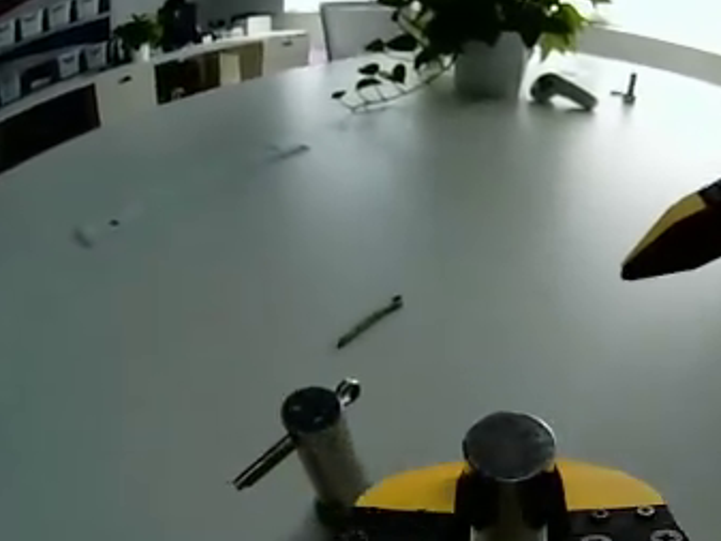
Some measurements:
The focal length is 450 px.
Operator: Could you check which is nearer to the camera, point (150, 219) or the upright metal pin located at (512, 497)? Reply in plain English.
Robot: The upright metal pin located at (512, 497) is closest.
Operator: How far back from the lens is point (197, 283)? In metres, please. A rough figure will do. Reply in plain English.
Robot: About 0.31 m from the camera.
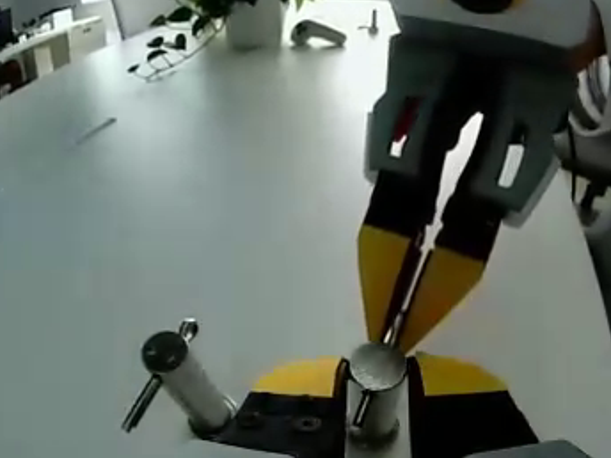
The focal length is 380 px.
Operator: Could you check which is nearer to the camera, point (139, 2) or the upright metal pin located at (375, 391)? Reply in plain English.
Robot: The upright metal pin located at (375, 391) is closest.
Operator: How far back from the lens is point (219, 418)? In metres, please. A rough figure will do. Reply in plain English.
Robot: About 0.15 m from the camera.
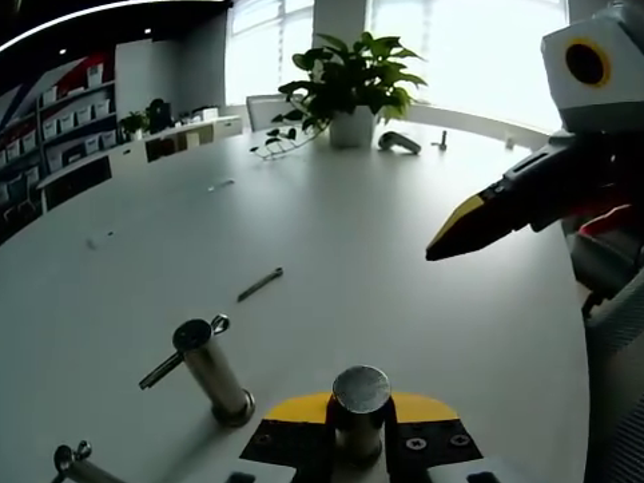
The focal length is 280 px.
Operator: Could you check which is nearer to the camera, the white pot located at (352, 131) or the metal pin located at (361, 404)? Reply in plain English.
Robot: The metal pin is closest.
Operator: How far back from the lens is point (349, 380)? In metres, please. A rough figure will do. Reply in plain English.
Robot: About 0.09 m from the camera.
